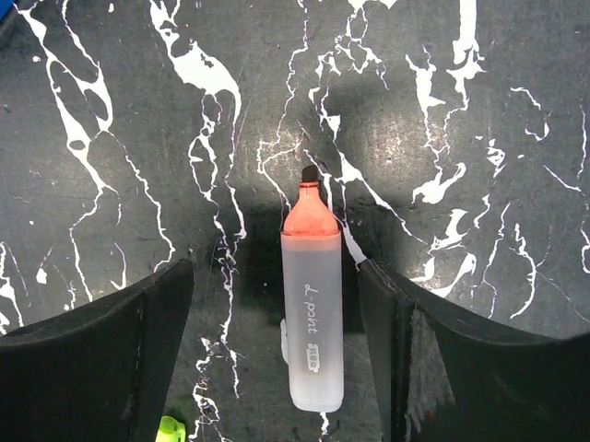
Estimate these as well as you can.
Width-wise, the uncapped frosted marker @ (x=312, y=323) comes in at 23mm.
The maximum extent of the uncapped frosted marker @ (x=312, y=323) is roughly 103mm.
